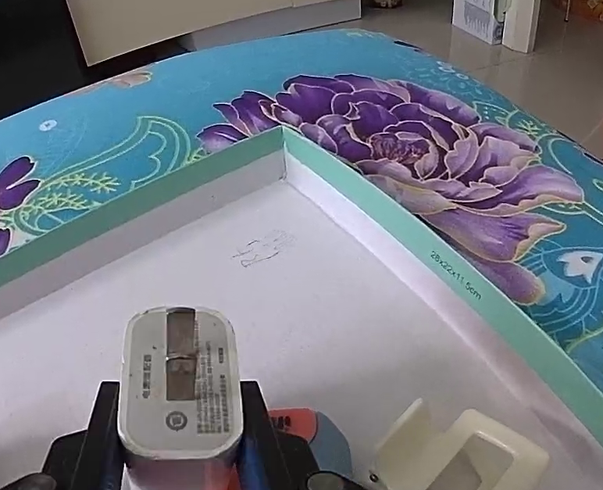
Prompt: What's the distance from my viewpoint to the spot at [262, 71], in centimetres? Just the number.
Response: 33.6

Prompt: The spot at [8, 316] is how far from the camera, in centimetres? Just the number.
Response: 18.9

Prompt: distance camera the spot at [534, 8]
Report lengths in centimetres. Just the number.
Response: 136.5

Prompt: Find the distance between the spot at [153, 480] and the camera. Report lengths in centimetres. Just the number.
Response: 9.4

Prompt: What depth would a depth sensor at the camera report for the spot at [247, 359], in centimetres? Just the number.
Response: 17.8

